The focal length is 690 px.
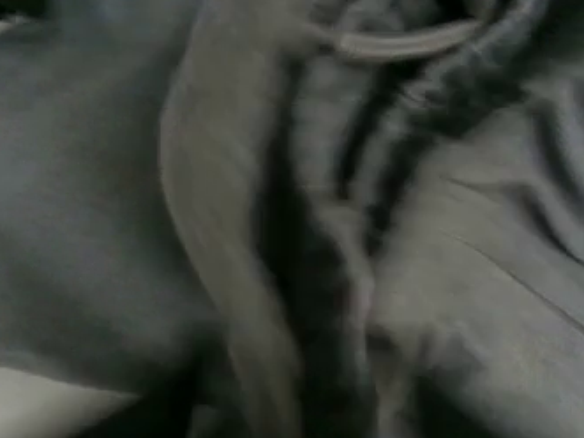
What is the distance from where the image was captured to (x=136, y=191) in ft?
0.756

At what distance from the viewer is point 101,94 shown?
23.5cm

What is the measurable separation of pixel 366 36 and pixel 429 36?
2.2cm

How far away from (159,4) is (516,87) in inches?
4.84

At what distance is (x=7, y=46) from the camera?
0.239 metres

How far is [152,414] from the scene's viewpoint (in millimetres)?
129

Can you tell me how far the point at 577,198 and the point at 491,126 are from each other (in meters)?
0.047

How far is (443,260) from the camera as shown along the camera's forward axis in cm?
22.8

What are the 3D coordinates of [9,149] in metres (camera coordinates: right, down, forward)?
(-0.094, -0.023, 0.237)

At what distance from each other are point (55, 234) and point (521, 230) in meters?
0.159

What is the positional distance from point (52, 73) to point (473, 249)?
0.154 m

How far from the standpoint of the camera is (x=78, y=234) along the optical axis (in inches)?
9.08

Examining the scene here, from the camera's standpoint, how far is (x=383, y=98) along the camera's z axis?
0.717 ft

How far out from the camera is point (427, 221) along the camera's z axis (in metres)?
0.227

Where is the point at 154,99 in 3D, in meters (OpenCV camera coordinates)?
(-0.045, -0.039, 0.233)

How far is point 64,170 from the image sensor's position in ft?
0.765

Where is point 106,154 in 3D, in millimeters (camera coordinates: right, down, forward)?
(-61, -21, 232)

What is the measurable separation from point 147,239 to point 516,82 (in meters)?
0.134
